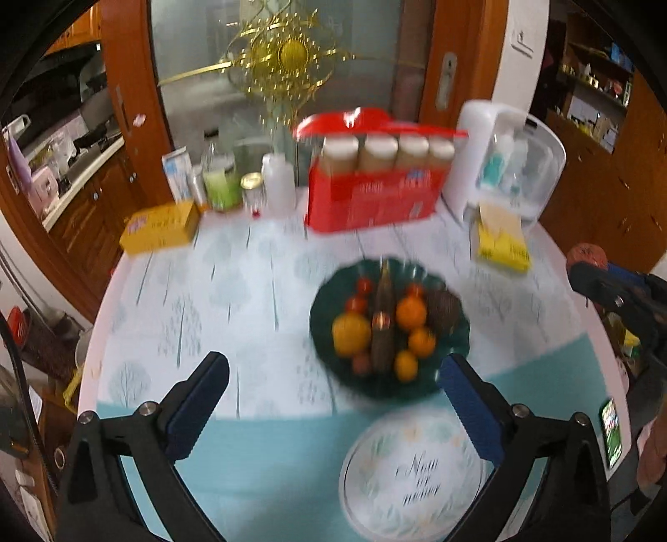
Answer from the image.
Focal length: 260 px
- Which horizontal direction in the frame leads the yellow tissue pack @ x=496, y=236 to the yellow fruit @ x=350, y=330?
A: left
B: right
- A
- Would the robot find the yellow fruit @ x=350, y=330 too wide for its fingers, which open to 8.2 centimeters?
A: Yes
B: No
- B
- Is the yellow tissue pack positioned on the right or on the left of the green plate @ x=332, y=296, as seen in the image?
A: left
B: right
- B
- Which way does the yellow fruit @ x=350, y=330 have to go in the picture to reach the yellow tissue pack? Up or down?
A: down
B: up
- B
